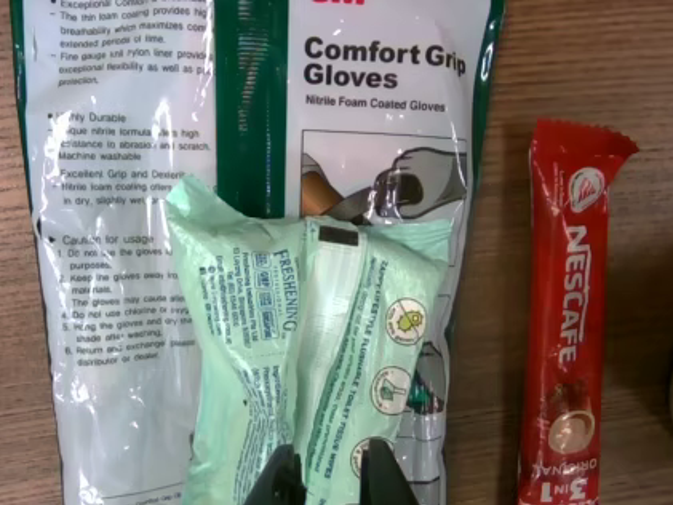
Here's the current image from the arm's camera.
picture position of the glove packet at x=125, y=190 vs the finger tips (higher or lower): higher
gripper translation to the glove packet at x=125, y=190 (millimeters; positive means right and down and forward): -59, -32, 76
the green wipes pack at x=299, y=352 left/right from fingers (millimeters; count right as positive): -8
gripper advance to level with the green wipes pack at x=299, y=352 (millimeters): 40
